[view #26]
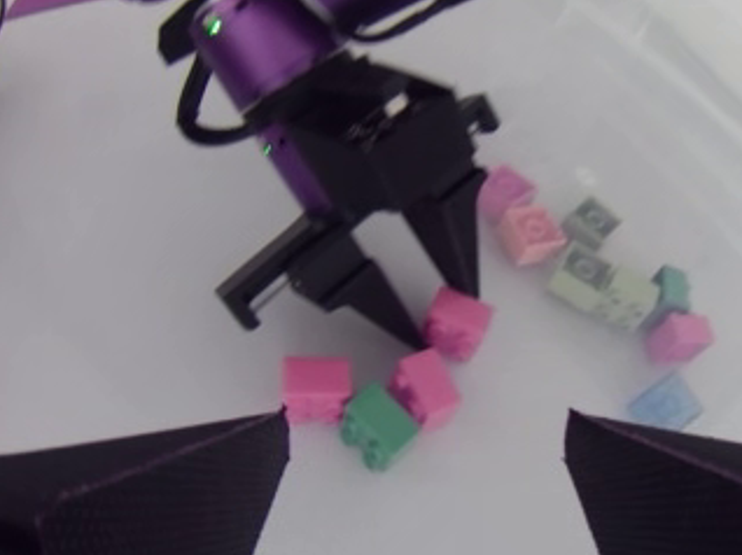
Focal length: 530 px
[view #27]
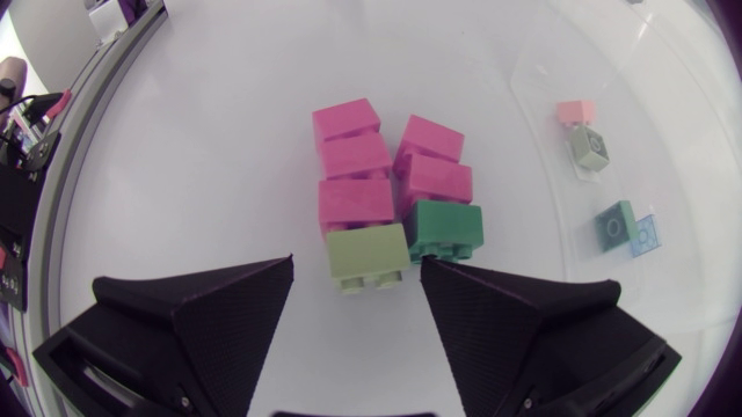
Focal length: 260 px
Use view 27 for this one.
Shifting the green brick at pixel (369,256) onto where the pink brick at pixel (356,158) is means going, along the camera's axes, 0.01 m left, 0.04 m up and 0.02 m forward.
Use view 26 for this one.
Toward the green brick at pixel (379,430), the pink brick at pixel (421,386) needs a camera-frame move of 0.02 m left, 0.02 m down and 0.02 m back.
